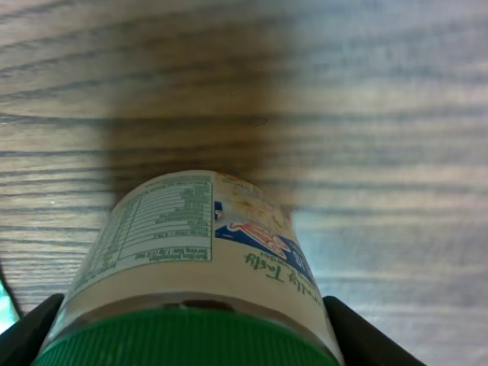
Query: Estimate from the photo: is the green ribbed lid within 0.78 in of the gripper's fingertips in a straight line?
Result: Nope
Query: Is the green-lidded jar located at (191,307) out of reach for the gripper fingertips if they can only go 0.8 in in a straight line?
Result: Yep
